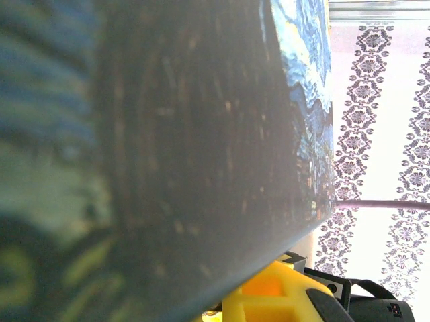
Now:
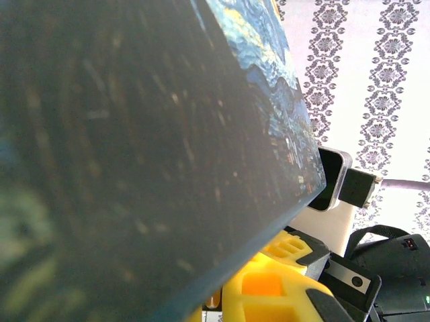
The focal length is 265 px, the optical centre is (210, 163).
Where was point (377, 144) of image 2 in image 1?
[418, 193]
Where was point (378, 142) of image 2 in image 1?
[418, 191]
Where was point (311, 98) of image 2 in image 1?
[347, 142]
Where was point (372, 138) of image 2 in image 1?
[412, 186]
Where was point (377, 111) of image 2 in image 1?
[417, 159]
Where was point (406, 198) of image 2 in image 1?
out of view
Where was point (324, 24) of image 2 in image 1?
[363, 73]
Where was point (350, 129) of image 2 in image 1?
[387, 175]
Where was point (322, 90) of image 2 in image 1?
[358, 135]
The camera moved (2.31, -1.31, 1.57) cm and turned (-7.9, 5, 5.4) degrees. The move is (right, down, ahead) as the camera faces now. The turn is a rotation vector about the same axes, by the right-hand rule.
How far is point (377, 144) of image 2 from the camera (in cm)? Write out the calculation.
Same point in image 1: (418, 193)
Lens distortion: small
With the camera's turn undone = (418, 193) rotated by (7.9, -5, -5.4) degrees = (383, 138)
Parallax in x = 383 − 377 = 6 px, too small to triangulate
Depth by eye ≈ 57.8 cm
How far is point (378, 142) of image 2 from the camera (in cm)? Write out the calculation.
Same point in image 1: (418, 191)
Lens distortion: small
With the camera's turn undone = (418, 191) rotated by (7.9, -5, -5.4) degrees = (383, 136)
Parallax in y = 136 − 142 = -6 px, too small to triangulate
Depth by eye ≈ 57.7 cm
